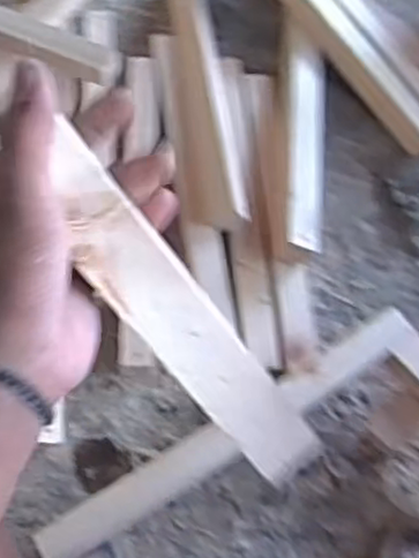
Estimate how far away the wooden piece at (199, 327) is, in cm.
36.8
